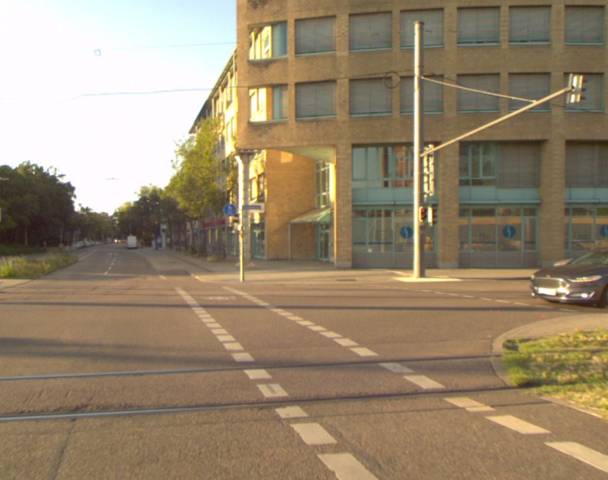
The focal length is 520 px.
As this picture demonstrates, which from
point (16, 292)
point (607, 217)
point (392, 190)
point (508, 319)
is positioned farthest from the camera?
point (607, 217)

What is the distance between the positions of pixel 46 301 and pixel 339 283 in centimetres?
1253

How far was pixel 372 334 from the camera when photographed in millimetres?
9059

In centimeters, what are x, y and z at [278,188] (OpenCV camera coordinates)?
(-233, -391, 4009)

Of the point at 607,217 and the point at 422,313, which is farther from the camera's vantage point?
the point at 607,217

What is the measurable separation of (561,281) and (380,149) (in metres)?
17.1

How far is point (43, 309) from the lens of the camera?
12.6 meters

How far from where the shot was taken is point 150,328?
10.1 metres

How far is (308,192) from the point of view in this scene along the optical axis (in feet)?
134

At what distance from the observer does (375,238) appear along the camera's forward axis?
1186 inches

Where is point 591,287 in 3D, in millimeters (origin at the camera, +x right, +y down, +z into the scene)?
(6350, 1121, 13483)

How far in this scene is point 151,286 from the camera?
20.2 m

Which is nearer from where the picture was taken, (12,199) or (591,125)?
(591,125)

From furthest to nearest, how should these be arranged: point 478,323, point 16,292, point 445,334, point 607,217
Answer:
1. point 607,217
2. point 16,292
3. point 478,323
4. point 445,334

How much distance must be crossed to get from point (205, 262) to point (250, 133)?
39.3 ft

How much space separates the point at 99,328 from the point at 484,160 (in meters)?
25.4

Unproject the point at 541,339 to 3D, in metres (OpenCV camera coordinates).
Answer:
(3.61, 1.59, 9.14)

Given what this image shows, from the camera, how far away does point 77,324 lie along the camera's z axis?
34.2ft

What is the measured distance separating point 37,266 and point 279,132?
594 inches

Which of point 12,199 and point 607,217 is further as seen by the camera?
point 12,199

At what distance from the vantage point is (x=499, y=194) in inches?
1210

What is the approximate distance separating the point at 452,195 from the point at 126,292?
61.8ft

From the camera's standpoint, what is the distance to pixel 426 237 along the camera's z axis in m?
30.3
